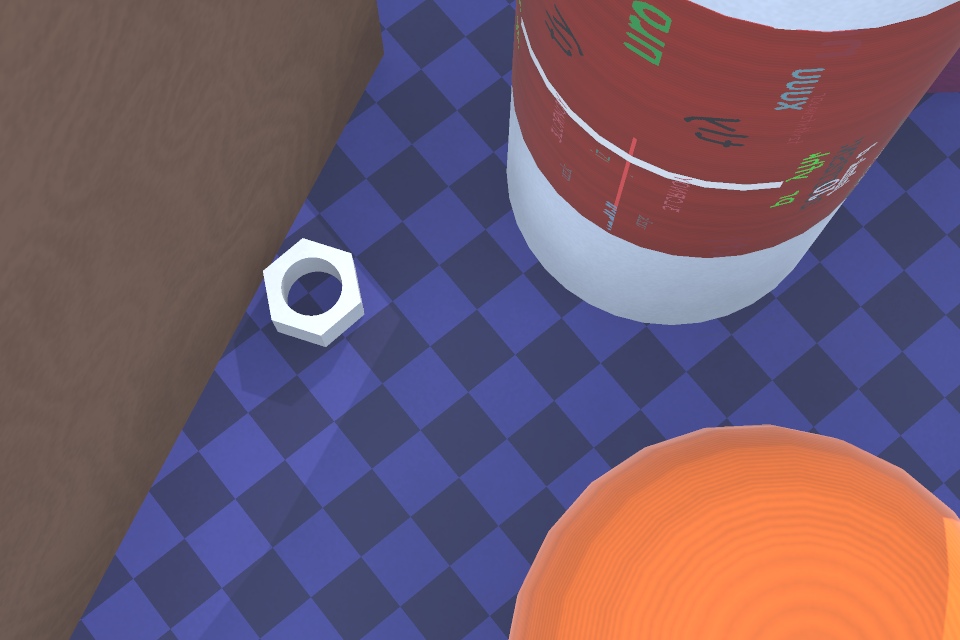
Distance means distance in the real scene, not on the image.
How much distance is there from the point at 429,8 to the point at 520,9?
8.3 centimetres

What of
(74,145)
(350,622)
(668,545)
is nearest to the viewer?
(74,145)

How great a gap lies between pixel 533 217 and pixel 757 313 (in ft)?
0.153

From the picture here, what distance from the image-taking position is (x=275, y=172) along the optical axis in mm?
233

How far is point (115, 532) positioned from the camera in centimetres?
23.5

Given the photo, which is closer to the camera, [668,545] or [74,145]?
[74,145]

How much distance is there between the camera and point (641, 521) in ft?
0.605

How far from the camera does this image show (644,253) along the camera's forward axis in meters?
0.216

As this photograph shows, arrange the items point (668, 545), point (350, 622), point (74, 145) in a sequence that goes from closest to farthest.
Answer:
point (74, 145) < point (668, 545) < point (350, 622)

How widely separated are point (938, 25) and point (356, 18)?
0.118 m

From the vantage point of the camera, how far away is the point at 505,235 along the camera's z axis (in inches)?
10.09

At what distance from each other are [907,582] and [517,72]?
0.091m

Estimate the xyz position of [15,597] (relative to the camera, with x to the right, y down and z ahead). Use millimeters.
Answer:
(-68, 41, 202)

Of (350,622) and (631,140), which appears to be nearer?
(631,140)

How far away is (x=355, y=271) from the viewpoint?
25.0 centimetres

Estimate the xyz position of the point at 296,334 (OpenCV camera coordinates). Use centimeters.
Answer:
(-3.3, 0.3, 24.8)

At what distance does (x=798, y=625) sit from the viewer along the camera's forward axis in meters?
0.171

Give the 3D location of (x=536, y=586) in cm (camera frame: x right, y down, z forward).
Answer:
(0.8, 3.7, 19.3)

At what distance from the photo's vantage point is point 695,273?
0.726ft

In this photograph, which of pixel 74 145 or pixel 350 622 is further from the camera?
pixel 350 622

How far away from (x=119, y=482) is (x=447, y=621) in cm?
6.0

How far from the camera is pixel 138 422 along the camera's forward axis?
0.726ft

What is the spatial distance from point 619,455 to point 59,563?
0.097m
